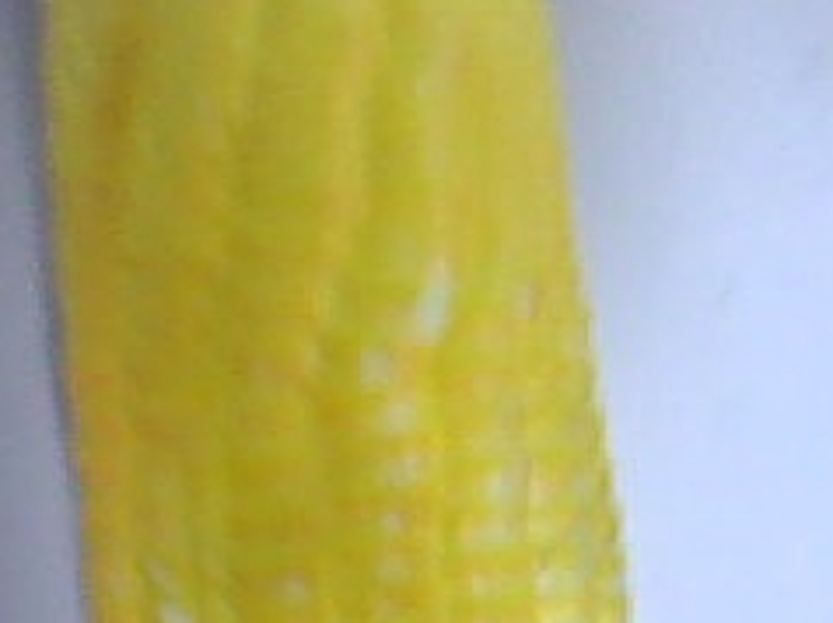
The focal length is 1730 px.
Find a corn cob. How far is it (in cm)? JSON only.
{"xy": [362, 621], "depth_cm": 13.3}
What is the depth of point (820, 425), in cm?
18.5
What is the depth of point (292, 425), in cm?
13.0
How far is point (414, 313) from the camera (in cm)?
12.9
